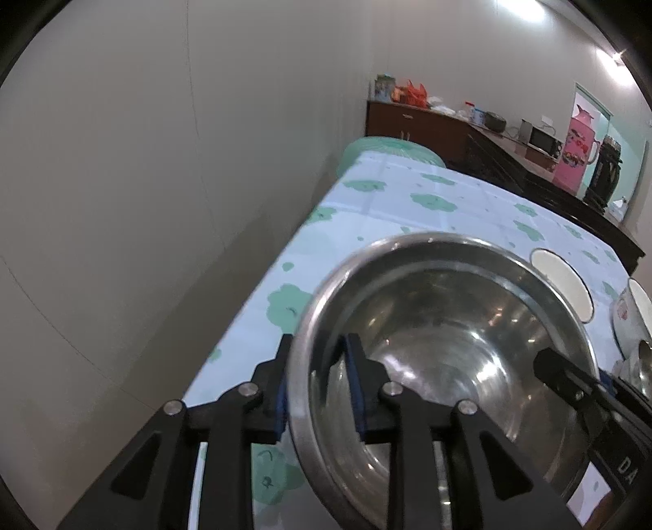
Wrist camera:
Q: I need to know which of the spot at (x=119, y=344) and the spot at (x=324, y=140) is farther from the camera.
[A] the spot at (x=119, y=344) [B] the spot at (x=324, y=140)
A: [B] the spot at (x=324, y=140)
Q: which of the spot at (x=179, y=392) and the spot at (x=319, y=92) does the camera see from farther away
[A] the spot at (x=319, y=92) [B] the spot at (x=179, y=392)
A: [A] the spot at (x=319, y=92)
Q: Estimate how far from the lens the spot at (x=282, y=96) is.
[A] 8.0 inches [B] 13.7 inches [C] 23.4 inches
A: [C] 23.4 inches
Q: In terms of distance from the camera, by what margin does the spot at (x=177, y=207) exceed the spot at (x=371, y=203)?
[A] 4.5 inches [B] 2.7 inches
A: [B] 2.7 inches
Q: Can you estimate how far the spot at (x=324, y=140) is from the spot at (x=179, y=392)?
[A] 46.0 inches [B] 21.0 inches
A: [A] 46.0 inches
